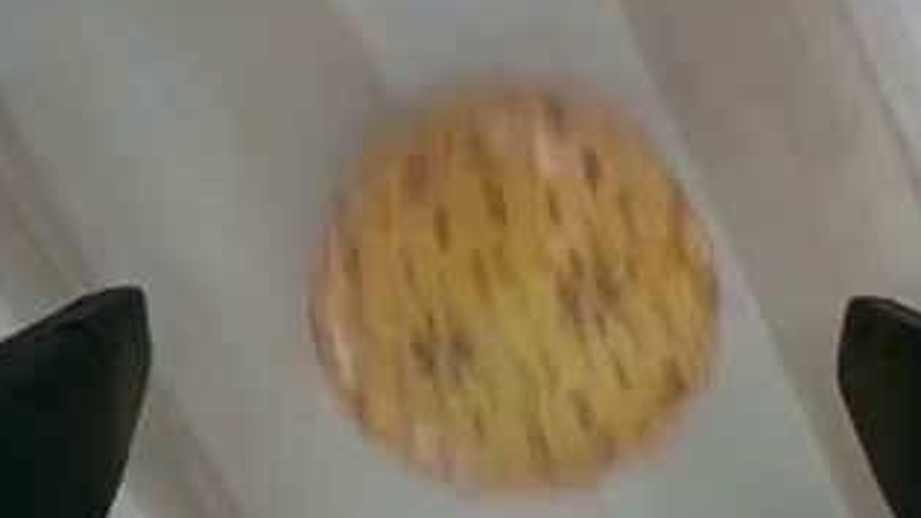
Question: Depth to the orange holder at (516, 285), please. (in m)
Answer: 0.141 metres.

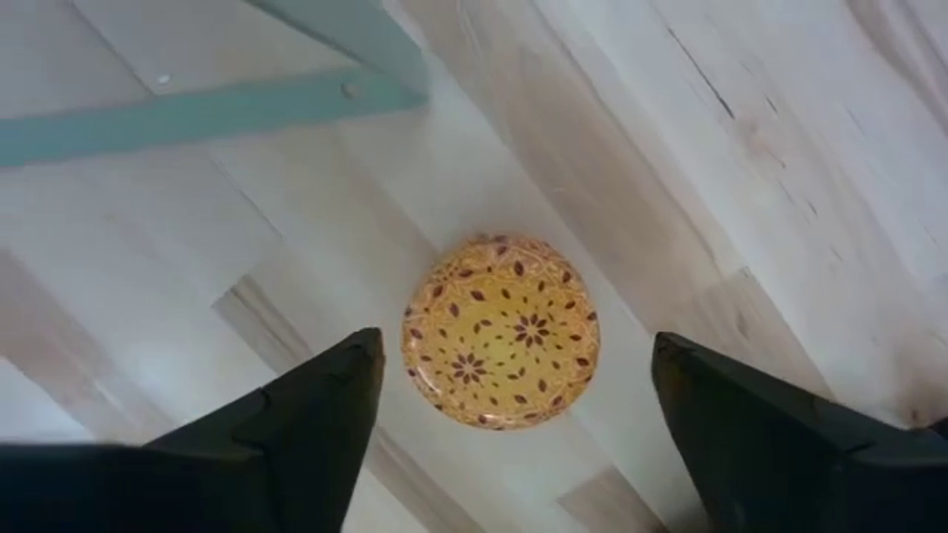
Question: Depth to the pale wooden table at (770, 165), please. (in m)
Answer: 0.169 metres.

